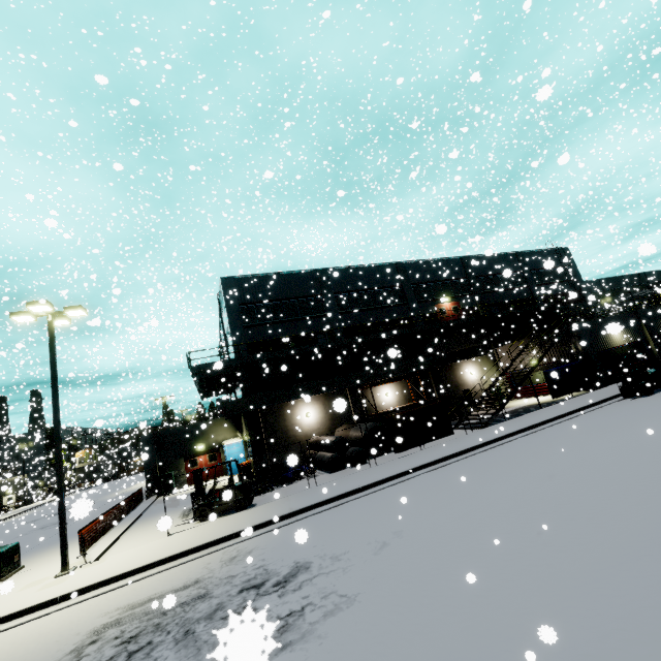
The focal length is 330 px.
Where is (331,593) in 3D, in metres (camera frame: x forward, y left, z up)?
(6.73, -0.01, -5.36)

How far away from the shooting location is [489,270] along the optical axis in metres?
35.4

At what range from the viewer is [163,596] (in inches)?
336

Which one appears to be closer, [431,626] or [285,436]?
[431,626]

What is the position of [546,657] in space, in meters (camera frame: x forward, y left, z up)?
(4.11, -2.69, -4.06)

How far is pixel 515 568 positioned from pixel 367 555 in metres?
3.35

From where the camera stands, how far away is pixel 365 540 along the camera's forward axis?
28.9ft

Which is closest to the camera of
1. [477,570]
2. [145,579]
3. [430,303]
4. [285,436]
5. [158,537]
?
[477,570]

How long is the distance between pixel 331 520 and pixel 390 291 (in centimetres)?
2269

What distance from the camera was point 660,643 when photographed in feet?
12.8

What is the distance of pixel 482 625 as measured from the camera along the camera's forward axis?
4883mm

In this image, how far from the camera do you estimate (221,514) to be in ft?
50.0

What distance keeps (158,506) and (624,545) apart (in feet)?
79.8

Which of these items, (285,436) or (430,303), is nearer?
(285,436)

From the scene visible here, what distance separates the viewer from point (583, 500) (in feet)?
26.2

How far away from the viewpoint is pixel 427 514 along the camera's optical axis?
9500mm

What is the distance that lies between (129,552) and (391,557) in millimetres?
10632

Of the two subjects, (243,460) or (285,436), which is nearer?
(285,436)

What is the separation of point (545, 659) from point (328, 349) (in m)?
22.9

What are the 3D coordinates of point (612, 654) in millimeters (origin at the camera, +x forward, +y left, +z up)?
(3930, -3359, -3850)

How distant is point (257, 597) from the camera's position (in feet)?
24.0

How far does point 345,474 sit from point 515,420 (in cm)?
1046

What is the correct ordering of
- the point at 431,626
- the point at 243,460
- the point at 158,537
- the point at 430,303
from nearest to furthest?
the point at 431,626, the point at 158,537, the point at 243,460, the point at 430,303
